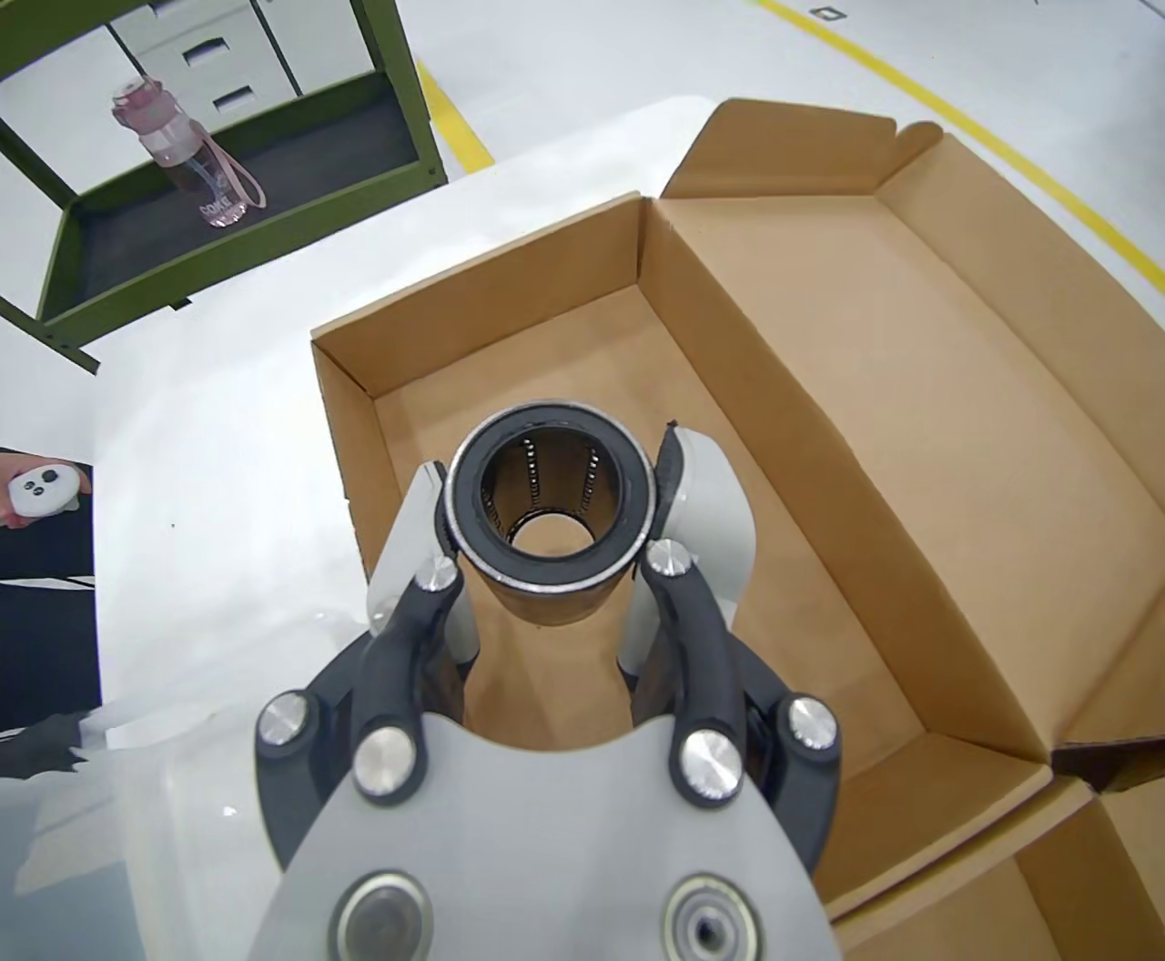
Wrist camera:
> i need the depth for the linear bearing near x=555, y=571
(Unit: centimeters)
About 10.1 centimeters.
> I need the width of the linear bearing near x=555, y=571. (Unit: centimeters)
About 5.1 centimeters.
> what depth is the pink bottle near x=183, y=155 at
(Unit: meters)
About 0.603 meters.
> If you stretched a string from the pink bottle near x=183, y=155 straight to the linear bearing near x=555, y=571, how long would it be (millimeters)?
About 902 millimeters.
